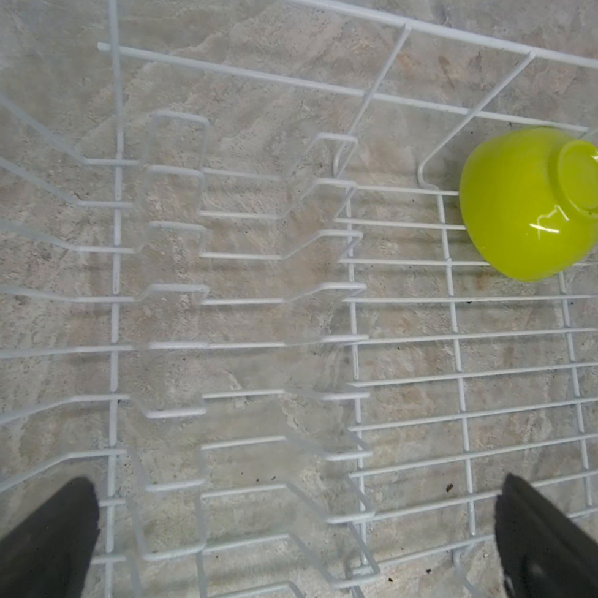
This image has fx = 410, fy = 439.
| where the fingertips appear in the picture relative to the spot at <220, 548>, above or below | above |
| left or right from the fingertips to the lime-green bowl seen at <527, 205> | right |
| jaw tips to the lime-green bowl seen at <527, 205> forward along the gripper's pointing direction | 191 millimeters |
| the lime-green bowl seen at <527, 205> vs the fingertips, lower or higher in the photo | higher |
